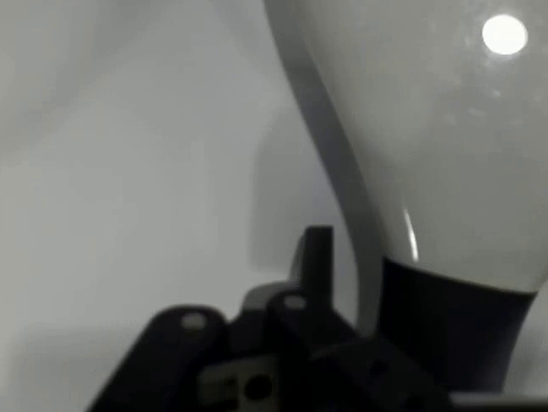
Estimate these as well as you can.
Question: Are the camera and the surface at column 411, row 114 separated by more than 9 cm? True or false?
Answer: True.

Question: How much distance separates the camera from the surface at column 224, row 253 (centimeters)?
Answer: Approximately 17.6 cm.

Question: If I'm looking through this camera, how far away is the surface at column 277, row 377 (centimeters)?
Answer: Approximately 11.9 cm.

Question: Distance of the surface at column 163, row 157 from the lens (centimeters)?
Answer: Approximately 17.6 cm.

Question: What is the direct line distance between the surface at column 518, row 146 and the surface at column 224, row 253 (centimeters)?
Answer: Approximately 8.4 cm.

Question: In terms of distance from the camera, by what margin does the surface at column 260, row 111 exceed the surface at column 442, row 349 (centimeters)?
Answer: Approximately 2.9 cm.

